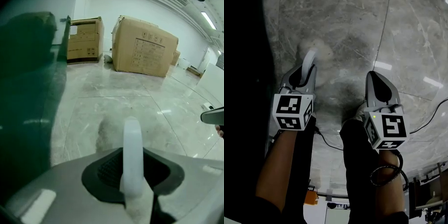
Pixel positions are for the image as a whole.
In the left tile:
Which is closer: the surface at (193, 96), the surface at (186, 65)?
surface at (193, 96)
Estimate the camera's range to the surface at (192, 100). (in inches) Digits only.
15.1
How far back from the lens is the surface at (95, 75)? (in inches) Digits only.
21.6
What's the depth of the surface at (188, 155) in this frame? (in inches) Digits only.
5.9
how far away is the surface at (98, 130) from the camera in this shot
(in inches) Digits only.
9.6
